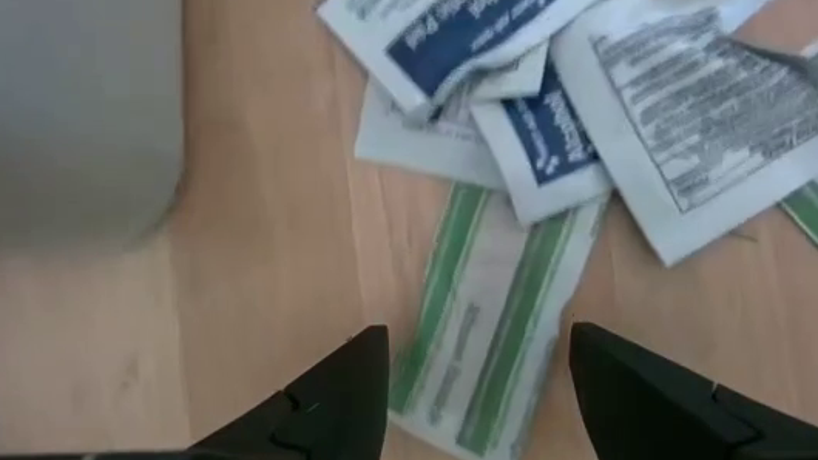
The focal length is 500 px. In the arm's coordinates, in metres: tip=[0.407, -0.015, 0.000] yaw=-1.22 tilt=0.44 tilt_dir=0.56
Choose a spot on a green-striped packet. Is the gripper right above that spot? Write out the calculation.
Green-striped packet: pixel (496, 334)
Where the gripper would land: (476, 339)
Gap right in the image ≈ 0.005 m
Gap up in the image ≈ 0.001 m
Image right, in the arm's axes = (cos(yaw), sin(yaw)) = (cos(-1.22), sin(-1.22)) = (0.344, -0.939)
Image up, in the arm's axes = (-sin(yaw), cos(yaw)) = (0.939, 0.344)
Move = gap right × image right + gap up × image up = 0.005 × (0.344, -0.939) + 0.001 × (0.939, 0.344) = (0.003, -0.004) m
Target = tip + move = (0.407, -0.015) + (0.003, -0.004) = (0.410, -0.019) m
Distance to move = √(0.003² + (-0.004)²) = 0.005 m
Lined up (within 0.02 m)? 0.005 < 0.02, so yes
